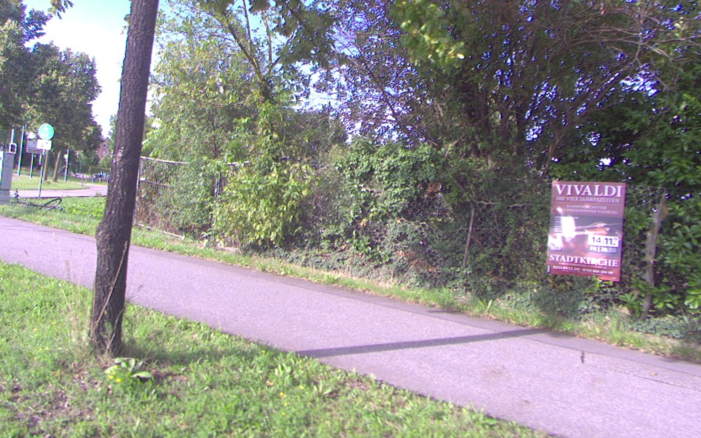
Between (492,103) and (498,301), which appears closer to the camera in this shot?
(498,301)

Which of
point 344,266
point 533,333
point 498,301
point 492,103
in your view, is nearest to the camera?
point 533,333

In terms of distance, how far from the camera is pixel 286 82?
905 cm

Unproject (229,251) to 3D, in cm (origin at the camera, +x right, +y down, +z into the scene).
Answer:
(-222, 58, 956)

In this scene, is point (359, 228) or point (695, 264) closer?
point (695, 264)

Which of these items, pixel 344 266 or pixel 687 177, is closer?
pixel 687 177

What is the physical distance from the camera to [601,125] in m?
7.90

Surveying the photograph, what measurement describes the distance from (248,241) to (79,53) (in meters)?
31.1

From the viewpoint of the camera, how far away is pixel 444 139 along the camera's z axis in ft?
27.6

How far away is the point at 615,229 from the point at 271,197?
16.3ft

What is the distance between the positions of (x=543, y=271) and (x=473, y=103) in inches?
105

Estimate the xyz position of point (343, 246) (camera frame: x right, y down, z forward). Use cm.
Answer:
(-12, 43, 863)

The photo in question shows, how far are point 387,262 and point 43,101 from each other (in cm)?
2127

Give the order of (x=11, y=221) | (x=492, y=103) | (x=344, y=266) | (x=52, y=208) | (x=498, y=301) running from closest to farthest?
1. (x=498, y=301)
2. (x=344, y=266)
3. (x=492, y=103)
4. (x=11, y=221)
5. (x=52, y=208)

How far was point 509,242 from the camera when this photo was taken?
24.1ft

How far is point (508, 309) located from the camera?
23.4 feet

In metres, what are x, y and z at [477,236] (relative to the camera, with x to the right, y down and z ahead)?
(1.81, 0.24, 7.77)

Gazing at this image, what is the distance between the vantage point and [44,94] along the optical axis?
22.8 m

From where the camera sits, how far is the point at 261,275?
820 centimetres

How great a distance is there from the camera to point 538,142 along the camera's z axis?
8.13m

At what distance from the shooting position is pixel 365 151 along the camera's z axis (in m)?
8.52

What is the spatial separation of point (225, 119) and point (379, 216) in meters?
5.41

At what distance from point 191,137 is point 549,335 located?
339 inches
